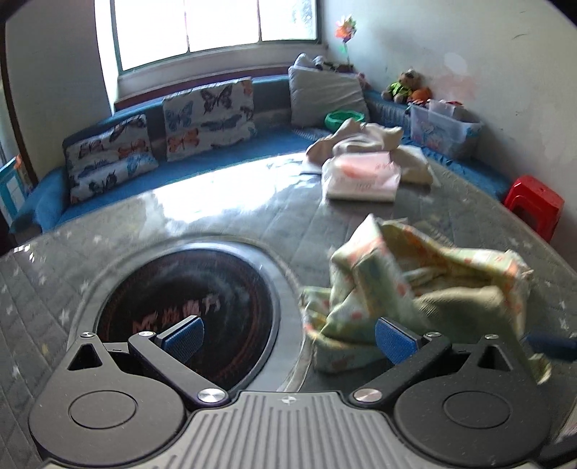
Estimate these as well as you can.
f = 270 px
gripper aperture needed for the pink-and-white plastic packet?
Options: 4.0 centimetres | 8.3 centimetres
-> 8.3 centimetres
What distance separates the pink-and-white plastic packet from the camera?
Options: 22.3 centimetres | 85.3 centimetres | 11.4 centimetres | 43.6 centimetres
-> 43.6 centimetres
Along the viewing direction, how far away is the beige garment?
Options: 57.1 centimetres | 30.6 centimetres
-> 57.1 centimetres
